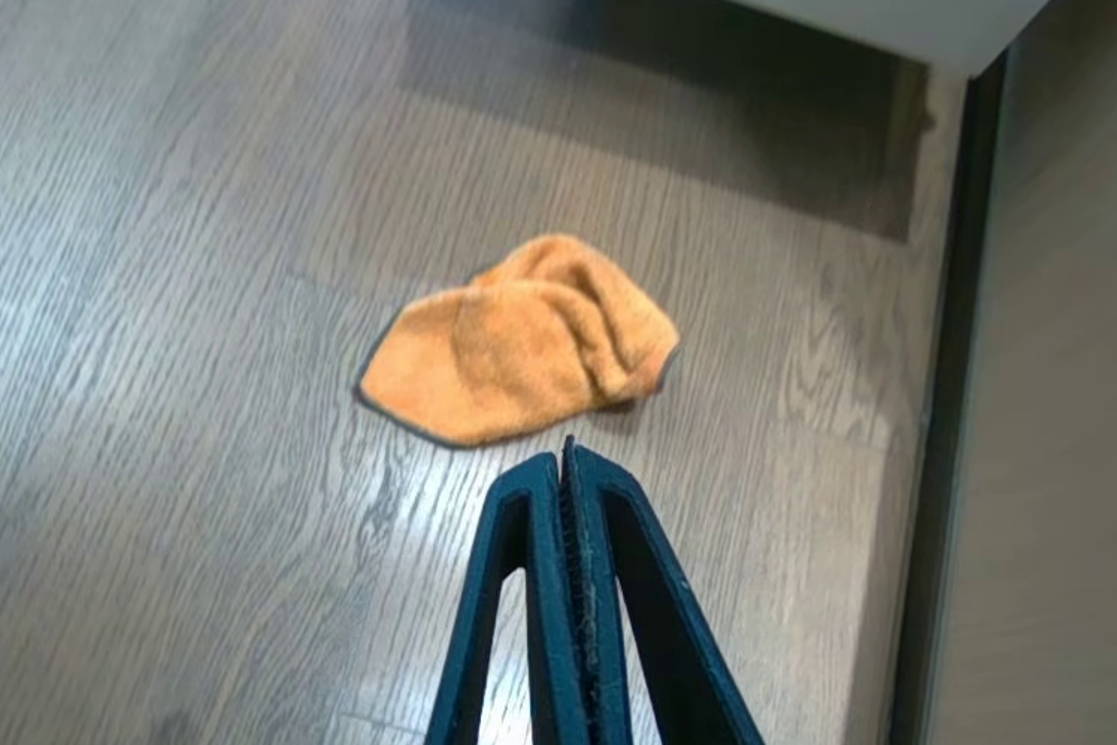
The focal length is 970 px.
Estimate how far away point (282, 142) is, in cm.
73.7
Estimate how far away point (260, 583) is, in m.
0.645
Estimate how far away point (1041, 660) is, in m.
0.542
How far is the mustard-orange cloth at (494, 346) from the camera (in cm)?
70.5
